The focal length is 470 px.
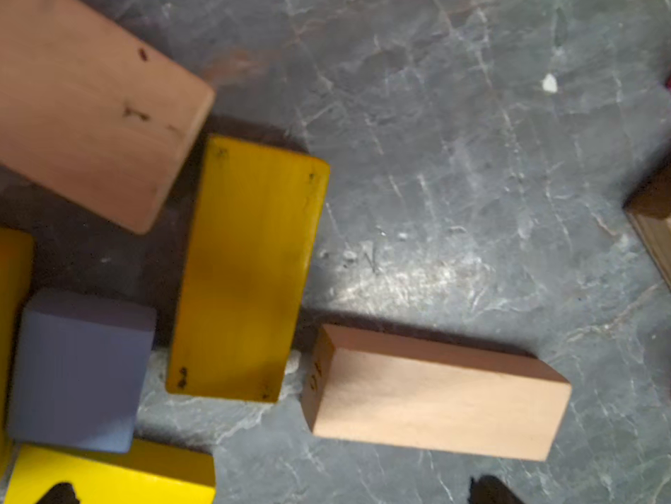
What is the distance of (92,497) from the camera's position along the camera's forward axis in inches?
4.54

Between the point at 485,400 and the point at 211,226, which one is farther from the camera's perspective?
the point at 485,400

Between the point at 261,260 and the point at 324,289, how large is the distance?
2.8cm

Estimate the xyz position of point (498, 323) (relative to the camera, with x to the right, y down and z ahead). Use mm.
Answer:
(48, 20, 154)

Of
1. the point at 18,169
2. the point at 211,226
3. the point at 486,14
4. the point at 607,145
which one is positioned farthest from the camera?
the point at 607,145

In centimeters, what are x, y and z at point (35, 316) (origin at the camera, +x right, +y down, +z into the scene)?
(-6.6, 1.3, 9.8)

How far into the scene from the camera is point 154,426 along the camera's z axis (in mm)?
129

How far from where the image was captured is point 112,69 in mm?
77

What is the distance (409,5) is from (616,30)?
2.41 inches

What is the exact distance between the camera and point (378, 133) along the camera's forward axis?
4.94 inches

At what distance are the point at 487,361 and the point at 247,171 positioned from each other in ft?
0.289

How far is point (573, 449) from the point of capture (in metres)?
0.178

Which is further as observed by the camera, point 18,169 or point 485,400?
point 485,400

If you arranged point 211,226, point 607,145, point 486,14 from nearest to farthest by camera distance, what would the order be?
point 211,226 → point 486,14 → point 607,145

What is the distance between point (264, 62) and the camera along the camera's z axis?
0.111 meters

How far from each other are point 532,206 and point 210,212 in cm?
9.4

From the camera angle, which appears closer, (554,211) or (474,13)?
(474,13)

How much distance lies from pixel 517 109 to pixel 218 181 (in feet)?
0.278

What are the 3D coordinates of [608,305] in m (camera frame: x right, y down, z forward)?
(0.085, 0.015, 0.165)

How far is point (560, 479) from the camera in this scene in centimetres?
18.0

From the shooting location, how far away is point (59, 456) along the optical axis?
0.360 feet

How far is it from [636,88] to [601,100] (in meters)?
0.011

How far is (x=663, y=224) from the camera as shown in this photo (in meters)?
0.146
